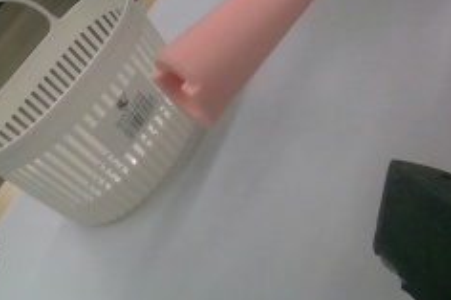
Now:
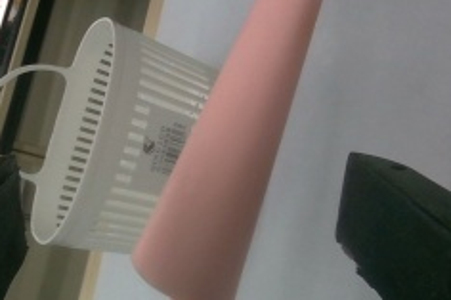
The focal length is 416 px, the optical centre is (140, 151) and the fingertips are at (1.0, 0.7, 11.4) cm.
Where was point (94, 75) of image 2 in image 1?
[82, 30]
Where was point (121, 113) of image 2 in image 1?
[110, 65]
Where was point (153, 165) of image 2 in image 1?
[119, 121]
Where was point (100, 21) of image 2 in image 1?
out of view
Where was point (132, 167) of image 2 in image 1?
[102, 114]
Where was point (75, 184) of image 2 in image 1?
[25, 116]
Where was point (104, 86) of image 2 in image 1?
[92, 41]
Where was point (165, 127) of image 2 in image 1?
[141, 93]
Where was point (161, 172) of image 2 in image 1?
[122, 132]
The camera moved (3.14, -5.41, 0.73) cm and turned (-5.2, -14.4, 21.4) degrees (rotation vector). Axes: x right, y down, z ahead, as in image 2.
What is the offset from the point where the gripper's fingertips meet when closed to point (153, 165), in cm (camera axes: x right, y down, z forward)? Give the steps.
Match in image 1: (119, 121)
Lens distortion: small
Corrected for the turn = (119, 121) rotated by (5.2, 14.4, -21.4) degrees = (206, 73)
Disparity in y = 73 - 165 = -92 px
Pixels from centre = 73 - 151 = -78 px
Depth = (focal length * move down - pixels from centre * move ahead) / disparity = (416 * (-5.41) - (-78) * 0.73) / (-92) = (-2250.56 - (-56.94)) / (-92) = -2193.62 / (-92) = 23.8 cm
Right of the camera = (x - centre x) * depth / focal length = (153 - 140) * 23.8 / 416 = 0.7 cm
Down from the camera = (y - centre y) * depth / focal length = (165 - 151) * 23.8 / 416 = 0.8 cm
Offset = (right, down, depth) - fingertips = (0.7, 0.8, 23.8) - (1.0, 0.7, 11.4) = (-0.3, 0.1, 12.4) cm
Between the fingers? no
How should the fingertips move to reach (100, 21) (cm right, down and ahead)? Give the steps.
Match in image 1: out of view, so can't triangulate
Estimated depth: about 28.5 cm
Right of the camera = (x - centre x) * depth / focal length = (100 - 140) * 28.5 / 416 = -2.7 cm
Down from the camera = (y - centre y) * depth / focal length = (21 - 151) * 28.5 / 416 = -8.9 cm
Offset = (right, down, depth) - fingertips = (-2.7, -8.9, 28.5) - (1.0, 0.7, 11.4) = (-3.7, -9.6, 17.1) cm
Between the fingers? no
